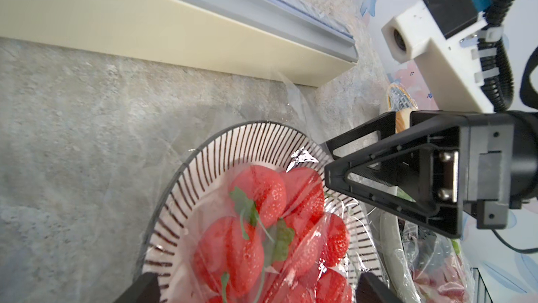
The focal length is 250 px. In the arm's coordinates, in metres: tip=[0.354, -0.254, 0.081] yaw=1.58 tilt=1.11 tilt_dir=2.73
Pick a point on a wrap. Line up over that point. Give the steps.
Wrap: at (293, 253)
Where the gripper would land: (209, 281)
Gap right in the picture ≈ 0.049 m
Gap up in the picture ≈ 0.015 m
Picture right, in the arm's axes = (cos(yaw), sin(yaw)) = (cos(1.58), sin(1.58)) = (-0.009, 1.000)
Picture up, in the arm's axes = (-sin(yaw), cos(yaw)) = (-1.000, -0.009)
Move = gap right × picture right + gap up × picture up = 0.049 × (-0.009, 1.000) + 0.015 × (-1.000, -0.009) = (-0.015, 0.049) m
Target = tip + move = (0.354, -0.254) + (-0.015, 0.049) = (0.339, -0.205) m
Length of the move = √((-0.015)² + 0.049²) = 0.051 m
Lined up to begin with (within 0.02 m)? 0.051 ≥ 0.02, so no
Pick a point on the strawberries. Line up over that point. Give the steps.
Strawberries: at (248, 242)
Where the gripper would land: (209, 281)
Gap right in the picture ≈ 0.017 m
Gap up in the picture ≈ 0.018 m
Picture right, in the arm's axes = (cos(yaw), sin(yaw)) = (cos(1.58), sin(1.58)) = (-0.009, 1.000)
Picture up, in the arm's axes = (-sin(yaw), cos(yaw)) = (-1.000, -0.009)
Move = gap right × picture right + gap up × picture up = 0.017 × (-0.009, 1.000) + 0.018 × (-1.000, -0.009) = (-0.018, 0.017) m
Target = tip + move = (0.354, -0.254) + (-0.018, 0.017) = (0.336, -0.237) m
Length of the move = √((-0.018)² + 0.017²) = 0.025 m
Lined up to begin with (within 0.02 m)? 0.025 ≥ 0.02, so no
